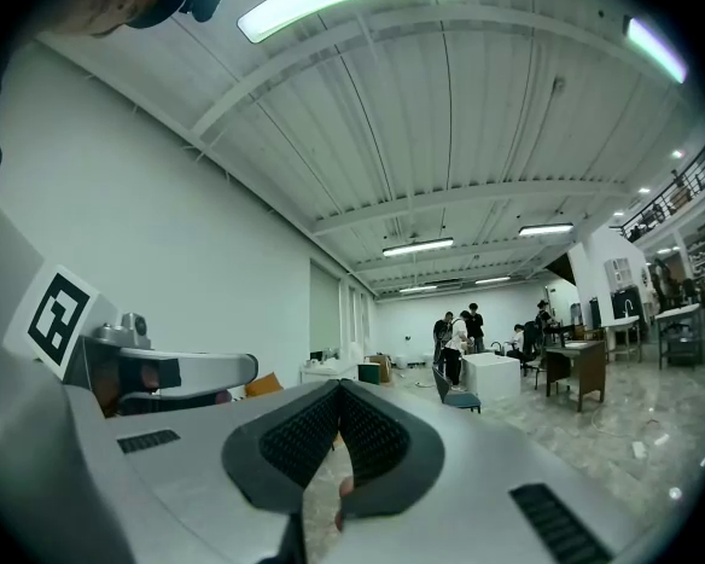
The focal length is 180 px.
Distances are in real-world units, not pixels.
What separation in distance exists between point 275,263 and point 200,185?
3.860ft

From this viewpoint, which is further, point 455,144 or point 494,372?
point 494,372

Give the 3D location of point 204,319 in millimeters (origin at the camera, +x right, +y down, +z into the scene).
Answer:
(-1175, 291, 1177)

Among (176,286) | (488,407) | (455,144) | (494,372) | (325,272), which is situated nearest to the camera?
(176,286)

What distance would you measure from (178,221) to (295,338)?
181.0 centimetres

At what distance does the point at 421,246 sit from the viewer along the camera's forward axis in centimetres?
289.4

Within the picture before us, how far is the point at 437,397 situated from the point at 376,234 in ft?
10.334

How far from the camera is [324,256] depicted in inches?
135.36

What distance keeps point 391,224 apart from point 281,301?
2.044m

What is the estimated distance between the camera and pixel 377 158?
5.574ft

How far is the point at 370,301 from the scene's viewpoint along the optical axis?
5.184 m

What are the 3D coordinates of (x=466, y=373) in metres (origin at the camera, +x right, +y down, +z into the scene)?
(2.206, 1.725, 2.962)

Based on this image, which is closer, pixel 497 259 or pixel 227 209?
pixel 227 209

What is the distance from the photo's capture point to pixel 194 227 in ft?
3.860

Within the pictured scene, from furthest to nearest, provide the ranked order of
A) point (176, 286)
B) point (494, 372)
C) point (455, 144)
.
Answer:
1. point (494, 372)
2. point (455, 144)
3. point (176, 286)

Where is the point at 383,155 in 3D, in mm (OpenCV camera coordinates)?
(324, -1286, 1645)

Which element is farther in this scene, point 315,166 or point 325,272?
point 325,272

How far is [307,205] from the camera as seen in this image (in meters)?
2.330

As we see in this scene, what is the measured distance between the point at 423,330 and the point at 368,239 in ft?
10.489

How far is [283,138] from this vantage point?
137.2 cm

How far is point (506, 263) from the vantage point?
441.1 centimetres

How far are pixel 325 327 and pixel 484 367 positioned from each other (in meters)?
2.822

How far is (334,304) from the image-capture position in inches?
154.10
